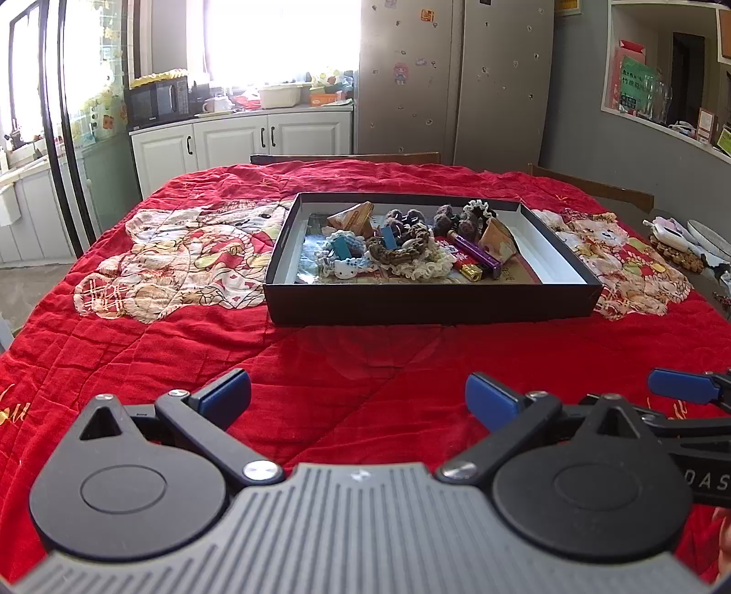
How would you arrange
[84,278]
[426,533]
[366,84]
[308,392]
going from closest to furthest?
[426,533] < [308,392] < [84,278] < [366,84]

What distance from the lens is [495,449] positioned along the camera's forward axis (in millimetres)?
67

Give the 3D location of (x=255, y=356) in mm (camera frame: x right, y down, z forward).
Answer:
(-84, 52, 258)

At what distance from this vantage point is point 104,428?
7.2cm

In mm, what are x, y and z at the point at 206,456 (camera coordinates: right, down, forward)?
(-36, 38, 66)

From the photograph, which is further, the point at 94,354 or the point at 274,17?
the point at 274,17

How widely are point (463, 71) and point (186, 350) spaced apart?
1.526m

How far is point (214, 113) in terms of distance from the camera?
1.615 m

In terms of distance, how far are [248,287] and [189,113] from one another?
1.831 metres

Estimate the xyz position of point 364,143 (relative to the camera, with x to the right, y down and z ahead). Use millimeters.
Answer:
(11, -658, 1422)

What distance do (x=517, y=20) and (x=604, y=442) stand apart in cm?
174.0

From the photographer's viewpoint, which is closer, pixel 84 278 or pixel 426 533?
pixel 426 533

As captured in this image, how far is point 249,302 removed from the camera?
313 millimetres

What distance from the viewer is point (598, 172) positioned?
1.119m

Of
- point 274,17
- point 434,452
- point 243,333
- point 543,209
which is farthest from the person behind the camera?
point 274,17

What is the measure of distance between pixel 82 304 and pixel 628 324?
609 mm

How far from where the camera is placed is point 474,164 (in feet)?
4.831

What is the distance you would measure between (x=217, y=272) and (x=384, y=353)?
198 mm

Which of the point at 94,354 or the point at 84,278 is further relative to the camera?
the point at 84,278

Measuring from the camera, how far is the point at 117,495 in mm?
43

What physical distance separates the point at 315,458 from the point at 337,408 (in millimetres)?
41

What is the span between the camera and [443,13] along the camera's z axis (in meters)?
1.065

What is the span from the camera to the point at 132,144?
1.698m
